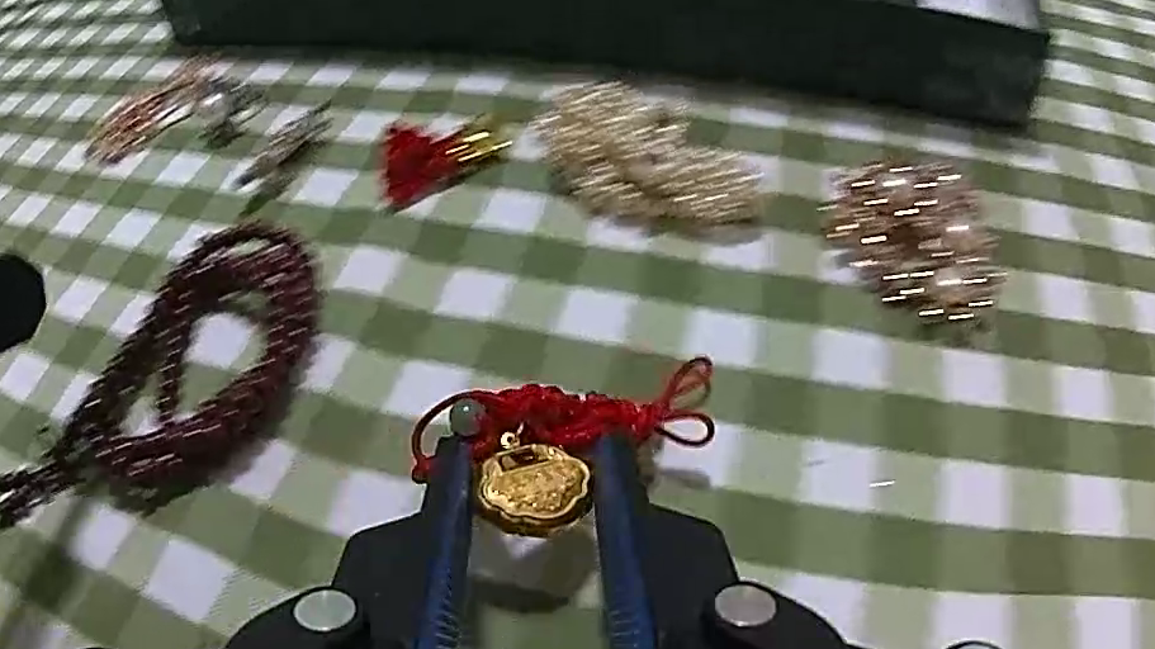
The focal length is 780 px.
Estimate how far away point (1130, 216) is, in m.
0.172
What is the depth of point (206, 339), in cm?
18.0
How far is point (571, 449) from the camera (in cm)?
12.3
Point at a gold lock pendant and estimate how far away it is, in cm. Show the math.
Position in the image: (535, 492)
Edge pixels: (519, 536), (547, 443)
Span in the image = sqrt((547 - 519)^2 + (536 - 443)^2) = 97 px
Actual span: about 1.5 cm
Depth = focal length * actual span / span in the image = 780 * 1.5 / 97 = 12.1 cm
